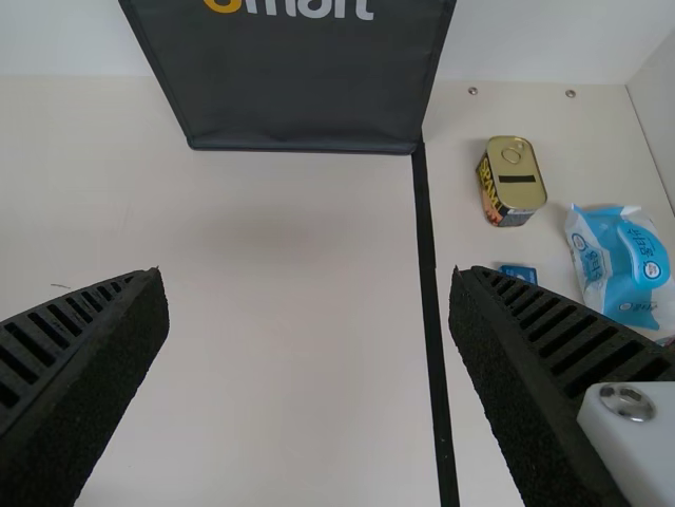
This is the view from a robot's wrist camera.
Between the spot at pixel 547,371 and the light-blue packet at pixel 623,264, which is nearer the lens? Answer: the spot at pixel 547,371
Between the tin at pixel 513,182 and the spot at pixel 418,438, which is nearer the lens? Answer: the spot at pixel 418,438
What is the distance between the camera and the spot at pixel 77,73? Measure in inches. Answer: ~23 in
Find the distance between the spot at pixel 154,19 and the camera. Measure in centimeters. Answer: ~38 cm
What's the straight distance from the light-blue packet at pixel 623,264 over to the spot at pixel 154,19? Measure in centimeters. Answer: ~51 cm
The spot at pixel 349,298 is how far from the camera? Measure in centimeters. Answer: ~45 cm
